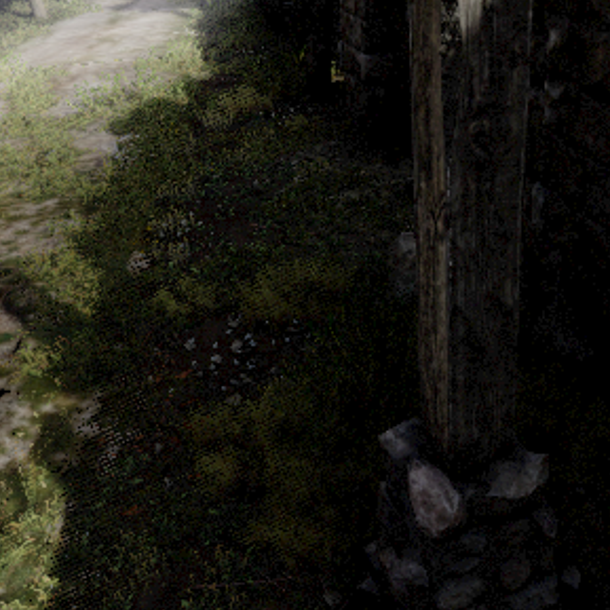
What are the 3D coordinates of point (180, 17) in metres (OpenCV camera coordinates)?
(-3.66, -8.60, 19.56)

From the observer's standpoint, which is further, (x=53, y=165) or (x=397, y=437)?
(x=53, y=165)

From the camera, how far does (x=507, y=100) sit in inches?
77.3

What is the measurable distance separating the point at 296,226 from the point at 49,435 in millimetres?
3168

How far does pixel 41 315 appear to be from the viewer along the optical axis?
6125 millimetres

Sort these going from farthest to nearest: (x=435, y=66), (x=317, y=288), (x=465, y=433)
(x=317, y=288) → (x=465, y=433) → (x=435, y=66)

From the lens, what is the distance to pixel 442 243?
7.32 feet

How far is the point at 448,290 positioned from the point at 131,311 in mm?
4368

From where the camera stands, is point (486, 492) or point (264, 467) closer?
point (486, 492)

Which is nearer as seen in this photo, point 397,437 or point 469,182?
point 469,182

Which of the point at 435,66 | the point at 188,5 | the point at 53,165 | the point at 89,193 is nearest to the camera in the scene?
the point at 435,66

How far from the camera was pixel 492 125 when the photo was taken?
1998 mm

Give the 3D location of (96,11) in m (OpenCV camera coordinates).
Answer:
(-6.70, -9.55, 21.44)

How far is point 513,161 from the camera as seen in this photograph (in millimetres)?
2088

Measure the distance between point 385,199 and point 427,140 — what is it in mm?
5488

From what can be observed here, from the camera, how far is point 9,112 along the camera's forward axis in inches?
446

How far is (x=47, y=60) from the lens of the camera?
50.4 feet

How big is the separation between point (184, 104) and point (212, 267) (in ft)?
18.4

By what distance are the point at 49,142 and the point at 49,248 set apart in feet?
11.6

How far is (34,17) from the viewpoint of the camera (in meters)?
23.0

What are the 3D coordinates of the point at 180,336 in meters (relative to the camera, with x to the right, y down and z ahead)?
(-1.02, 0.23, 5.91)

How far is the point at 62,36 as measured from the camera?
17714 millimetres

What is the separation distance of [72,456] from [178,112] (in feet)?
24.7
